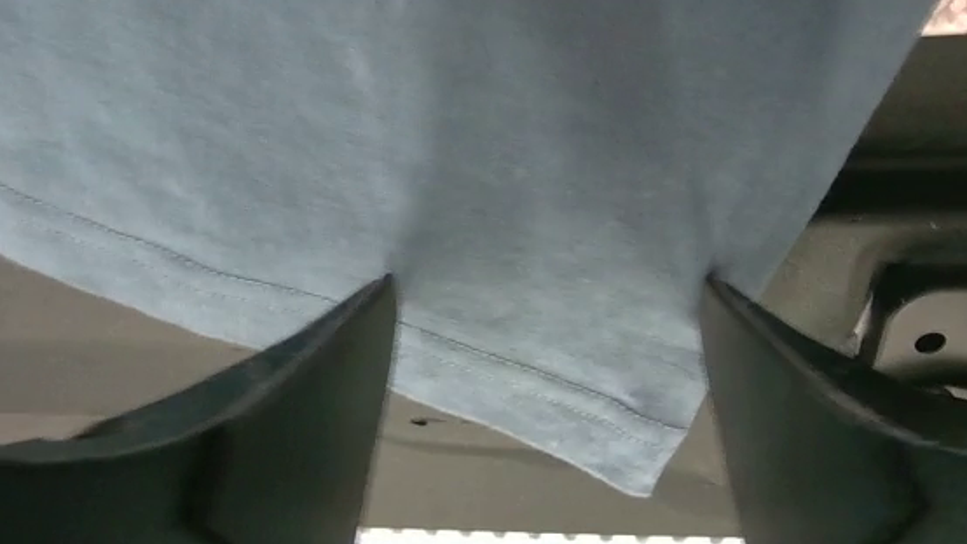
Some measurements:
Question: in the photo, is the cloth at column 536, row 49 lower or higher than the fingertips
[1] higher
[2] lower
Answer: 1

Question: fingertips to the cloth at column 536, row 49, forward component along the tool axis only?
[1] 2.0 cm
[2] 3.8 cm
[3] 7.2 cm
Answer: 1

